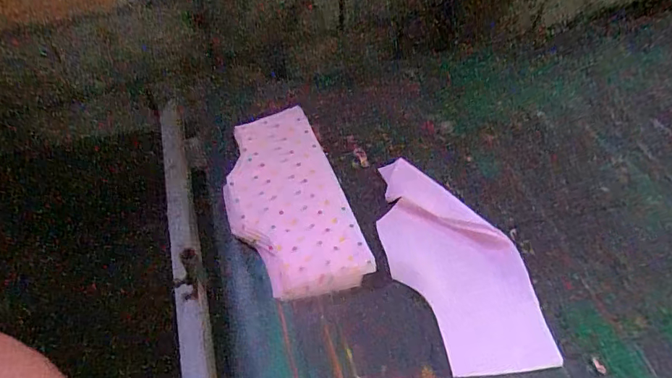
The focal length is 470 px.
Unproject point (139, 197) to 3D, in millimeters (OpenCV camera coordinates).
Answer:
(-239, 11, 548)

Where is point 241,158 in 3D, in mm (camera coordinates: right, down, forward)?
(-134, -43, 649)

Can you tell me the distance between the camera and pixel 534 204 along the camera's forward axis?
668 millimetres

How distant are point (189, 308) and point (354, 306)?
20.2 cm

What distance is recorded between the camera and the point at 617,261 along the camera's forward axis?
2.016 feet

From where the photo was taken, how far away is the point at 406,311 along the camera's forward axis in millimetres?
541

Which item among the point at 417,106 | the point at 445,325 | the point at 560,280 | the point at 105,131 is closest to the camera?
the point at 105,131

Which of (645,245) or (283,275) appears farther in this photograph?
(645,245)

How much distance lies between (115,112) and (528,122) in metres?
0.608

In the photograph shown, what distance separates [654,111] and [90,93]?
0.785 metres

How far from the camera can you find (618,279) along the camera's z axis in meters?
0.600

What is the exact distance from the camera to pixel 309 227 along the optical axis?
0.578 metres

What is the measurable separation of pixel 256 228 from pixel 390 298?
18.4 cm

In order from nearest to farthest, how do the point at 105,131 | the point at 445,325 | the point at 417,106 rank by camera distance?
the point at 105,131, the point at 445,325, the point at 417,106

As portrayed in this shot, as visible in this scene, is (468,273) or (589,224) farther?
(589,224)

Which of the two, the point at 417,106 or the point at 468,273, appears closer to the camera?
the point at 468,273

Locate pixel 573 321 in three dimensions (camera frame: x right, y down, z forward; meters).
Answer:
(0.273, 0.155, 0.561)

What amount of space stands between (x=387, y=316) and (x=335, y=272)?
0.253 feet

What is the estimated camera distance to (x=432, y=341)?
0.527 m

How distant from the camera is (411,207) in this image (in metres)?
0.638

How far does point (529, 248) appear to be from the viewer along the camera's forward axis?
0.630 metres

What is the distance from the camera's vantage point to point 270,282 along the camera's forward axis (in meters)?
0.552

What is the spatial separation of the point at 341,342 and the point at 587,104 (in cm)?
53.1
